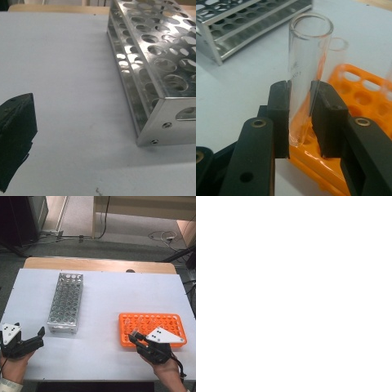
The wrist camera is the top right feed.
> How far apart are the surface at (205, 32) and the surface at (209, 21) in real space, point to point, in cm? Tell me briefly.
The estimated distance from the surface at (209, 21) to the surface at (205, 32) is 1.5 centimeters.
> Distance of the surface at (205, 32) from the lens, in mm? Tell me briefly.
The z-distance from the camera to the surface at (205, 32) is 228 millimeters.
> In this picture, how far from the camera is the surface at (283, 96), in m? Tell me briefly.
The depth of the surface at (283, 96) is 0.088 meters.
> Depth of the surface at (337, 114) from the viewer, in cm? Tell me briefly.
The distance from the camera to the surface at (337, 114) is 7.7 centimeters.
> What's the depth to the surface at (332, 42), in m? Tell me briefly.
Measured from the camera, the surface at (332, 42) is 0.315 meters away.
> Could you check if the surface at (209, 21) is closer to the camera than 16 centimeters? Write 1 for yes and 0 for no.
0
